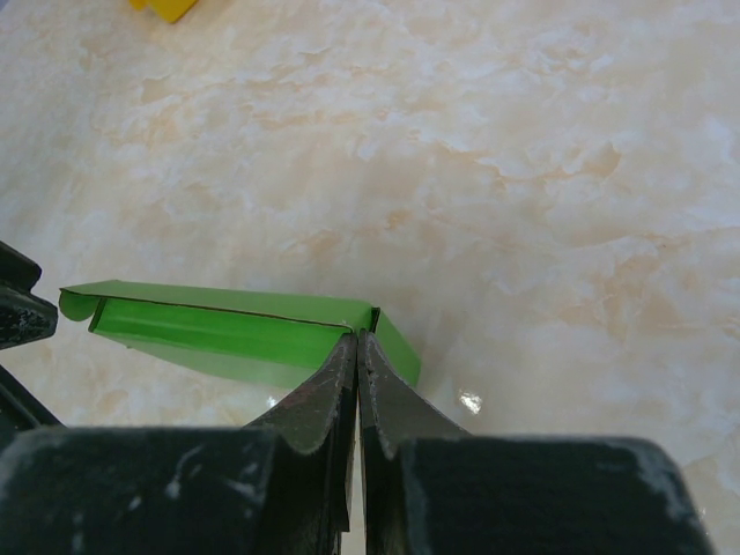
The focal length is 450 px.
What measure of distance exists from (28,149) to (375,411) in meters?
0.476

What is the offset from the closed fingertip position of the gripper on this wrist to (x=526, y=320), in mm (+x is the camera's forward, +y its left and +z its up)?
(72, -80, 1)

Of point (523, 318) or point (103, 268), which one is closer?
point (523, 318)

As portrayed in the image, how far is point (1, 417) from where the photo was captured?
30.7cm

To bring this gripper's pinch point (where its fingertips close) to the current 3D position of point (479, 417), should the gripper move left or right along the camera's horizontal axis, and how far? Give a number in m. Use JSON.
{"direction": "right", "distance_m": 0.055}

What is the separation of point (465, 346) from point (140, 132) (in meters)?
0.314

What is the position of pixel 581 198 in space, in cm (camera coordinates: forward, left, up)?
(23.2, -10.9, 4.3)

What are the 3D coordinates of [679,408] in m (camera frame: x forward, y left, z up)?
(0.189, -0.130, -0.054)

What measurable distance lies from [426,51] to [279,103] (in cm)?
10.9

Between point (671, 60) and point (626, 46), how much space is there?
0.98 inches

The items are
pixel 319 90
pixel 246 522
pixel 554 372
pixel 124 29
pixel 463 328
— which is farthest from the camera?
pixel 124 29

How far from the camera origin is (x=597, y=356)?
0.205m

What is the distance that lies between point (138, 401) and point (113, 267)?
0.343 feet

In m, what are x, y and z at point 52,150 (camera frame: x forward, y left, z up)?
(0.398, 0.282, 0.116)

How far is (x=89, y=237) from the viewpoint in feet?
1.128

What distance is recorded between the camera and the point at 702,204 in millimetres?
213

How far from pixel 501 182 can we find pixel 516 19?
4.65 inches

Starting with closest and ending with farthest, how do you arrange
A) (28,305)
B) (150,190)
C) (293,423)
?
(293,423) → (28,305) → (150,190)

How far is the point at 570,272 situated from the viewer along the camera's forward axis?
22.2 cm

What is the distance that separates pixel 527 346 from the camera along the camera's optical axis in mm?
217

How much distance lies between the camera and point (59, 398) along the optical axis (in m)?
0.300

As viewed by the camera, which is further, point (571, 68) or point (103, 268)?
point (103, 268)

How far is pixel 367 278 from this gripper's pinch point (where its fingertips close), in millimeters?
110

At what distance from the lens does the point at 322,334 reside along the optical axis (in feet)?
0.509

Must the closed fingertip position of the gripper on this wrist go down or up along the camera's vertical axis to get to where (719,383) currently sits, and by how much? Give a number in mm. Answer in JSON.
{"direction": "down", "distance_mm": 22}

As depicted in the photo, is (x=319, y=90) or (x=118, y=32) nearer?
(x=319, y=90)

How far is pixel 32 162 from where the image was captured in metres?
0.403
